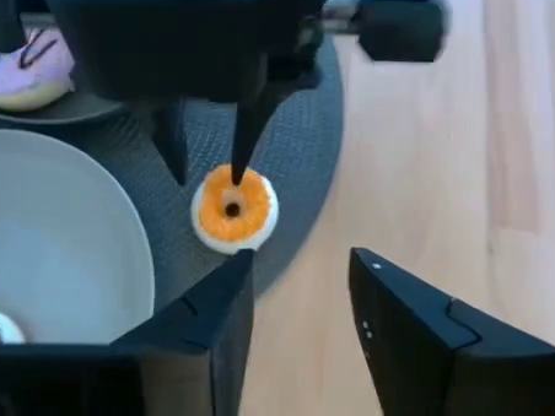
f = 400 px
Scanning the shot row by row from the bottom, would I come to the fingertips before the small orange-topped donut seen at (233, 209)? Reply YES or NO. YES
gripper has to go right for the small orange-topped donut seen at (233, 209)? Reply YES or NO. NO
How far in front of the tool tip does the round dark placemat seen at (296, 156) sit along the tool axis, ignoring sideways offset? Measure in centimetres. 15.0 centimetres
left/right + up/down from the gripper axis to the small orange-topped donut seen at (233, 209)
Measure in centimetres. 2.6 centimetres to the left, 2.8 centimetres down
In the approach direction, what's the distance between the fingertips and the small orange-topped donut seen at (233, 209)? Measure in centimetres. 11.8 centimetres
